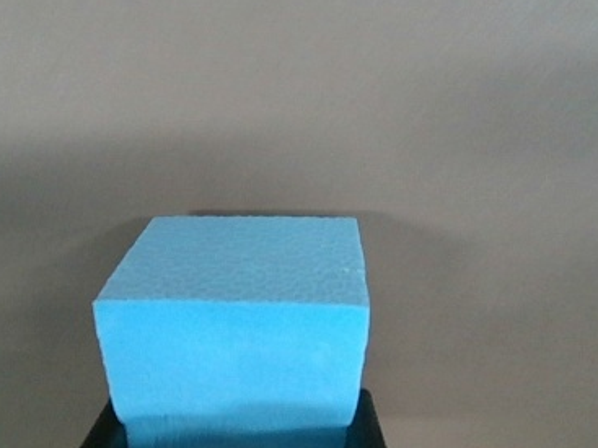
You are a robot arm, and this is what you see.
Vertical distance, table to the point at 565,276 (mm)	0
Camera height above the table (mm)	195
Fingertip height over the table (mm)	48
